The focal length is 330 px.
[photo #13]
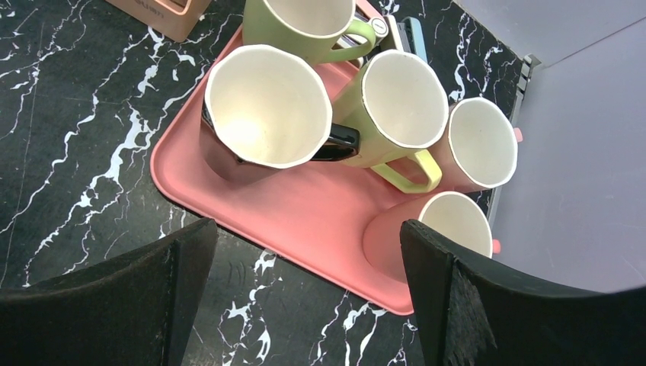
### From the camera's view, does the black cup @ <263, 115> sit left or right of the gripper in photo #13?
Left

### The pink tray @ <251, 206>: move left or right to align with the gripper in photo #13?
Right

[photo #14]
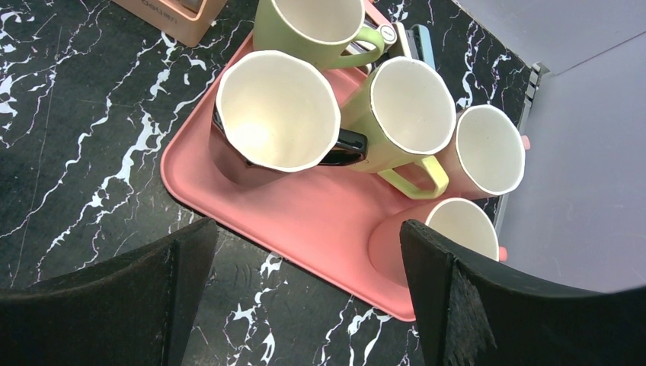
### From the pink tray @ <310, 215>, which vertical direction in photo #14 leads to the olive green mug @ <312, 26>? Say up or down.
Up

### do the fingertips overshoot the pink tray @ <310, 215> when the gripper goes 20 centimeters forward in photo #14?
Yes

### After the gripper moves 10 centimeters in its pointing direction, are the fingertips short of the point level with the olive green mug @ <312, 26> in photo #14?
Yes

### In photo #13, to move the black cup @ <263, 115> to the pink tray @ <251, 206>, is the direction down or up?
Down

